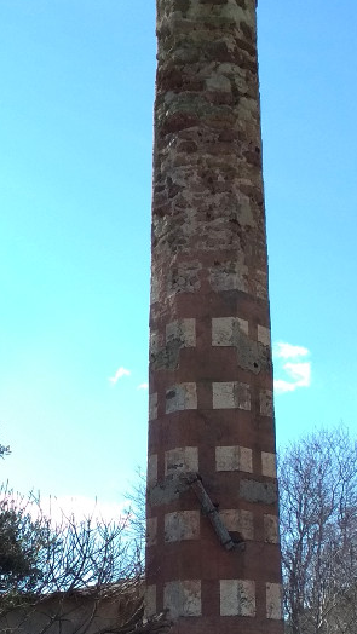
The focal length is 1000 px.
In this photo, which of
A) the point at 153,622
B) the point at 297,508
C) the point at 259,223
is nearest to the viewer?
the point at 153,622

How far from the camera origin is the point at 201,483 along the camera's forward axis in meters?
10.4

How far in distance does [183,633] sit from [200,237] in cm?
440

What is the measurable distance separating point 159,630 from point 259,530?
1461mm

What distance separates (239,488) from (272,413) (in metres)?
1.05

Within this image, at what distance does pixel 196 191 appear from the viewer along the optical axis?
462 inches

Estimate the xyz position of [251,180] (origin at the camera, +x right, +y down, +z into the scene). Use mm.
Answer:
(856, -1593, 11922)

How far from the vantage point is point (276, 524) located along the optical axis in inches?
417

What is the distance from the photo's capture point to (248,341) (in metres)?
11.1

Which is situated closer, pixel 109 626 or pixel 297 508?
pixel 109 626

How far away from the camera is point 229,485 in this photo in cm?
1037

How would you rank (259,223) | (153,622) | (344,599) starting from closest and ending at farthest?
1. (153,622)
2. (259,223)
3. (344,599)

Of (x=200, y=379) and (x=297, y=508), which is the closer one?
(x=200, y=379)

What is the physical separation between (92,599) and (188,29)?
7.09 m

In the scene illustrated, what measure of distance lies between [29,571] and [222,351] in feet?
10.7

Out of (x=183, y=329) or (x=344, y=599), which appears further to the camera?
(x=344, y=599)

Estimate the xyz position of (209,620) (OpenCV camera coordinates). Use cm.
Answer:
(31, 303, 983)

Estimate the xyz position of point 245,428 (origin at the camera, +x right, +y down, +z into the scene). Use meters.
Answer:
(0.71, 1.20, 10.66)

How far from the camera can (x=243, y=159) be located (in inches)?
471

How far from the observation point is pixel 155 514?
10.6m

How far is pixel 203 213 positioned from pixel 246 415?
8.04ft

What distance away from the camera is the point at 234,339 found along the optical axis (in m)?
11.0

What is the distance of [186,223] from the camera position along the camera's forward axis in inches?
458
